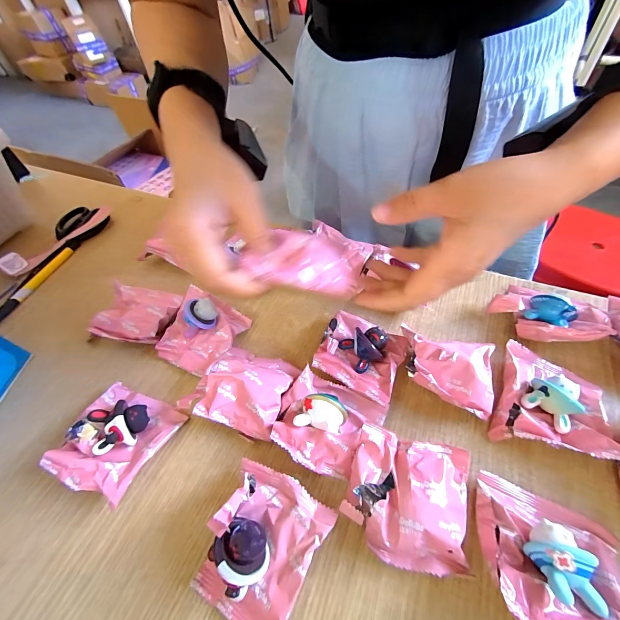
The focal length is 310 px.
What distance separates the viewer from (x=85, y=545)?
0.705 feet

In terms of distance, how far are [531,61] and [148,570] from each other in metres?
0.50

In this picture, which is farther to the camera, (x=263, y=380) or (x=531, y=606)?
(x=263, y=380)

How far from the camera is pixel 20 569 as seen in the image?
210 millimetres

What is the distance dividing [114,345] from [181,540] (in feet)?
0.61

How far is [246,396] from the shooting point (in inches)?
9.23

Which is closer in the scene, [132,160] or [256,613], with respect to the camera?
[256,613]

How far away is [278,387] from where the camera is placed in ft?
0.79

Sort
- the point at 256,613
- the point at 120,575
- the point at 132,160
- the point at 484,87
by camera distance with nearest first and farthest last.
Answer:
the point at 256,613, the point at 120,575, the point at 484,87, the point at 132,160

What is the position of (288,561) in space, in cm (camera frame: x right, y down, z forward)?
(-1.2, 14.7, 18.6)

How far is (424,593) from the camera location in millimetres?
183

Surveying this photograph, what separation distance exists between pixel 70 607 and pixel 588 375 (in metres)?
0.40

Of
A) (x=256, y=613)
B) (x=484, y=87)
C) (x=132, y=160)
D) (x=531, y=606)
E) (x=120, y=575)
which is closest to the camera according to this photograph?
(x=531, y=606)

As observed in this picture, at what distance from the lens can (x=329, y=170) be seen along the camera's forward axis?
378mm

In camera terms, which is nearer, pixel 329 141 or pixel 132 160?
pixel 329 141

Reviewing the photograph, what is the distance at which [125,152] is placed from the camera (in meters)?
0.90

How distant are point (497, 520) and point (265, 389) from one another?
6.63 inches

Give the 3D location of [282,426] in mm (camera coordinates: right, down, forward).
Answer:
(-19, 82, 223)

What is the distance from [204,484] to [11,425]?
186 mm

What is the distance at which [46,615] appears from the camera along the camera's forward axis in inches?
7.71

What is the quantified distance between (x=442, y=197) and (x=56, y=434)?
1.119 feet

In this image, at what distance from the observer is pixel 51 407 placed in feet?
0.92

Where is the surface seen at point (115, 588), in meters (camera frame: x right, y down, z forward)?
(-0.120, 0.172, 0.200)
